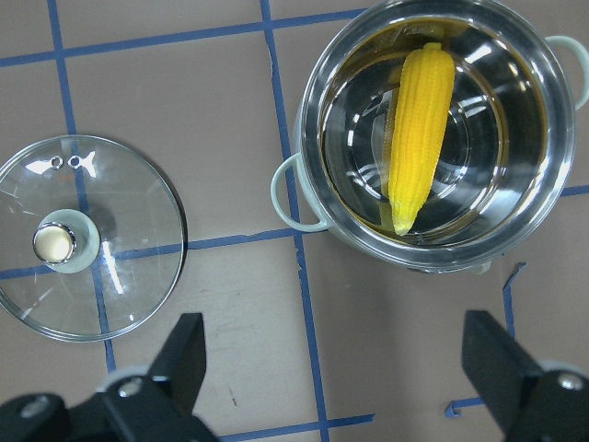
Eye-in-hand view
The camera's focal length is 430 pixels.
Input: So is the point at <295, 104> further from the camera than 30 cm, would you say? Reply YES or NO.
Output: YES
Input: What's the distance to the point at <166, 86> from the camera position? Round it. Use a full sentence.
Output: From the lens, the point at <166, 86> is about 49 cm away.
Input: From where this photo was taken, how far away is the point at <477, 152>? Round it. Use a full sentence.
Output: The distance between the lens and the point at <477, 152> is 45 cm.
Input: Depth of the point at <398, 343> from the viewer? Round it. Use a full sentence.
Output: The distance between the camera and the point at <398, 343> comes out to 51 cm.
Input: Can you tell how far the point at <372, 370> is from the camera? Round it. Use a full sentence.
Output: The camera sees the point at <372, 370> at a depth of 51 cm.
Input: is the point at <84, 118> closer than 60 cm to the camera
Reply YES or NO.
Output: YES
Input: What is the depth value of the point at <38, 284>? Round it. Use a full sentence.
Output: The range from the camera to the point at <38, 284> is 50 cm.
